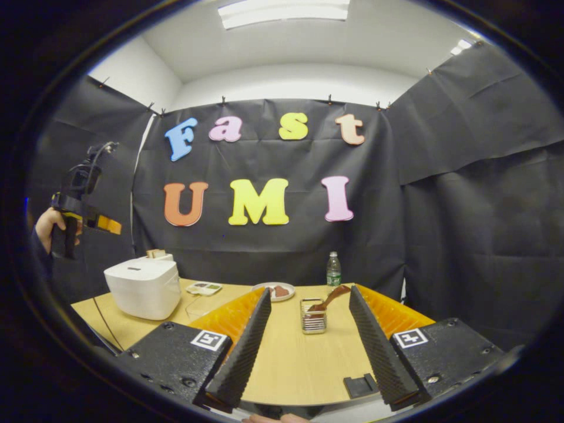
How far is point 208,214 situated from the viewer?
1.087 meters

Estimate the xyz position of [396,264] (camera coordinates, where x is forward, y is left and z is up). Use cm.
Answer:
(100.3, -72.5, -39.1)

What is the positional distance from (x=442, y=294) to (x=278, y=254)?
96.8 cm

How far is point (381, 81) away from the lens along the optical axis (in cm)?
136.8

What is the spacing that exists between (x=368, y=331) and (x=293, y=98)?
150.5 cm

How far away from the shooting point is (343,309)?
0.588 m

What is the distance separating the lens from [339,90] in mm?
1281

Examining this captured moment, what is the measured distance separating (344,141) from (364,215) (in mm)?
578

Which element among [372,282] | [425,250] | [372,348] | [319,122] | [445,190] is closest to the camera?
[372,348]

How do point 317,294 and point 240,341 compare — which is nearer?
point 240,341

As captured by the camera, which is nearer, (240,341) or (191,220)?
(240,341)

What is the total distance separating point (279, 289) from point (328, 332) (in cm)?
39.5

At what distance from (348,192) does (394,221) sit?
37.4 cm

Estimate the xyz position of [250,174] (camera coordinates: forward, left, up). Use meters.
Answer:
(1.140, 0.199, 0.261)

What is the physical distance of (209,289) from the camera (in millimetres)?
794

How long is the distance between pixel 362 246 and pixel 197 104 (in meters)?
1.787

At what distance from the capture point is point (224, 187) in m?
1.120

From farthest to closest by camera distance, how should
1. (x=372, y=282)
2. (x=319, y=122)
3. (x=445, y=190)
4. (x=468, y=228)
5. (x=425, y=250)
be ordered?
1. (x=319, y=122)
2. (x=372, y=282)
3. (x=425, y=250)
4. (x=445, y=190)
5. (x=468, y=228)

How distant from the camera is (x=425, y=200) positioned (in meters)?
0.843

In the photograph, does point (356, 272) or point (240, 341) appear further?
point (356, 272)

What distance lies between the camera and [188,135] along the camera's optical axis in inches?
44.10

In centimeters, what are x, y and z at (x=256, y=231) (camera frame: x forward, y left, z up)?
(108.3, 15.0, -13.2)

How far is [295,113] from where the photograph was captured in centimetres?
117.1
